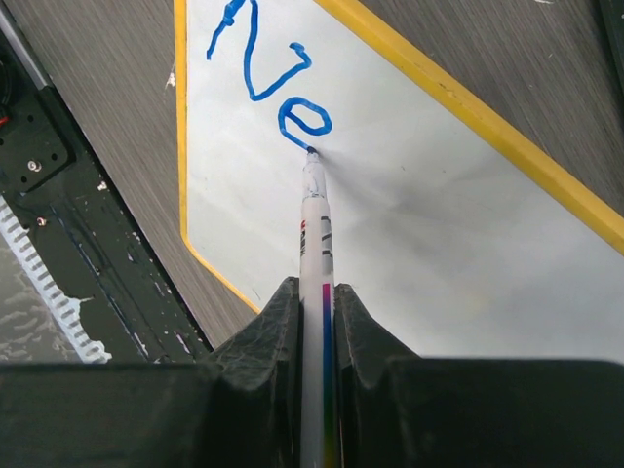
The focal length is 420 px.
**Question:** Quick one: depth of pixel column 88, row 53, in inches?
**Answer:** Estimated at 14.9 inches.

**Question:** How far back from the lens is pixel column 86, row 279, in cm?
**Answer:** It's roughly 41.2 centimeters from the lens.

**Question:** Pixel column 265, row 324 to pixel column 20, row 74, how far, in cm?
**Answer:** I get 41.3 centimeters.

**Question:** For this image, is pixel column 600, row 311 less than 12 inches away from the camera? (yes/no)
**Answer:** Yes

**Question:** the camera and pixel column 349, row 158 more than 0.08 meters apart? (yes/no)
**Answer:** Yes

